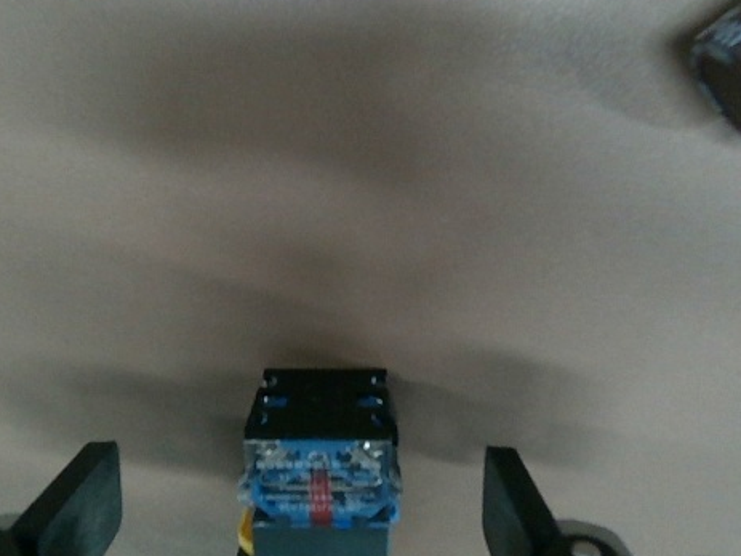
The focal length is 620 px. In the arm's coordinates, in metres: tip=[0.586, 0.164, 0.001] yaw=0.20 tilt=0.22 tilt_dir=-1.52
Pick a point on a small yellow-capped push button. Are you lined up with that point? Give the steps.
Small yellow-capped push button: at (314, 465)
Where the gripper would land: (307, 460)
Gap right in the image ≈ 0.004 m
Gap up in the image ≈ 0.016 m
Image right, in the arm's axes = (cos(yaw), sin(yaw)) = (cos(0.20), sin(0.20)) = (0.980, 0.199)
Image up, in the arm's axes = (-sin(yaw), cos(yaw)) = (-0.199, 0.980)
Move = gap right × image right + gap up × image up = 0.004 × (0.980, 0.199) + 0.016 × (-0.199, 0.980) = (0.001, 0.016) m
Target = tip + move = (0.586, 0.164) + (0.001, 0.016) = (0.587, 0.180) m
Length of the move = √(0.001² + 0.016²) = 0.016 m
Lined up (within 0.02 m)? 0.016 < 0.02, so yes
